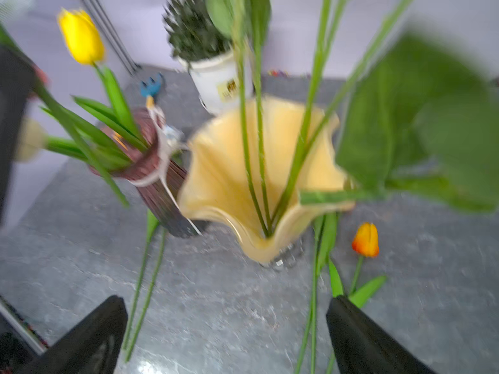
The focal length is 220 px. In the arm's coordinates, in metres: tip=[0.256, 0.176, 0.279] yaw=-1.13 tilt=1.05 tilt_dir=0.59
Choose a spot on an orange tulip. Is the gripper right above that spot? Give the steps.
Orange tulip: pixel (365, 245)
Where the gripper would land: (270, 327)
Offset right in the picture ≈ 0.144 m
Offset up in the picture ≈ 0.094 m
Picture right, in the arm's axes = (cos(yaw), sin(yaw)) = (cos(-1.13), sin(-1.13)) = (0.427, -0.904)
Picture up, in the arm's axes = (-sin(yaw), cos(yaw)) = (0.904, 0.427)
Move = offset right × picture right + offset up × picture up = 0.144 × (0.427, -0.904) + 0.094 × (0.904, 0.427) = (0.146, -0.090) m
New position = tip + move = (0.256, 0.176) + (0.146, -0.090) = (0.402, 0.086) m
Distance to move = √(0.146² + (-0.090)²) = 0.172 m
Lined up (within 0.02 m)? 0.172 ≥ 0.02, so no
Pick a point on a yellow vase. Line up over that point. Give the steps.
Yellow vase: pixel (215, 196)
Where the gripper would land: (270, 327)
Offset right in the picture ≈ -0.030 m
Offset up in the picture ≈ 0.099 m
Picture right, in the arm's axes = (cos(yaw), sin(yaw)) = (cos(-1.13), sin(-1.13)) = (0.427, -0.904)
Picture up, in the arm's axes = (-sin(yaw), cos(yaw)) = (0.904, 0.427)
Move = offset right × picture right + offset up × picture up = -0.030 × (0.427, -0.904) + 0.099 × (0.904, 0.427) = (0.077, 0.069) m
New position = tip + move = (0.256, 0.176) + (0.077, 0.069) = (0.333, 0.245) m
Distance to move = √(0.077² + 0.069²) = 0.103 m
Lined up before the move (within 0.02 m)? 0.103 ≥ 0.02, so no
